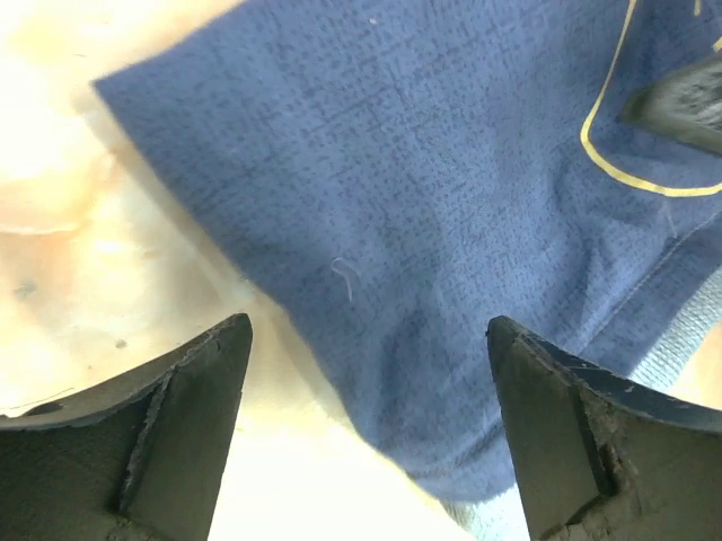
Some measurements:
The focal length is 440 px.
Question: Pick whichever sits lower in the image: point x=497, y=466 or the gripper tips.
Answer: point x=497, y=466

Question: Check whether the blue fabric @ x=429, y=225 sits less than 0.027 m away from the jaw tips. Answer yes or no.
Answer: no

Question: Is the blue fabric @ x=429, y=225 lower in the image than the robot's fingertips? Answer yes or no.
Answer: no

